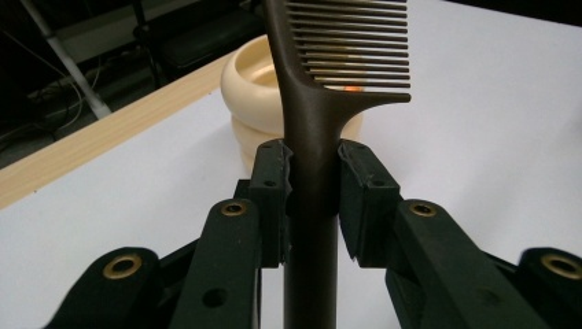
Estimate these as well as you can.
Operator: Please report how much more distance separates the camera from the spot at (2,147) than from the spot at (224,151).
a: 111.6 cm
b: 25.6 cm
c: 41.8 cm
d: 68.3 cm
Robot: a
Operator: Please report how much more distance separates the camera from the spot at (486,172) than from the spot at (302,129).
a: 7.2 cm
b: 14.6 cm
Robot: b
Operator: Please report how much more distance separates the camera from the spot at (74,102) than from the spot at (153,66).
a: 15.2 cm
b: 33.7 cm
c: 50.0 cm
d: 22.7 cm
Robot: c
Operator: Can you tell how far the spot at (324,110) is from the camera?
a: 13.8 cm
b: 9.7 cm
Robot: b
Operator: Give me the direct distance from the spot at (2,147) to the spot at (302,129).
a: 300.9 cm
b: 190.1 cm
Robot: b
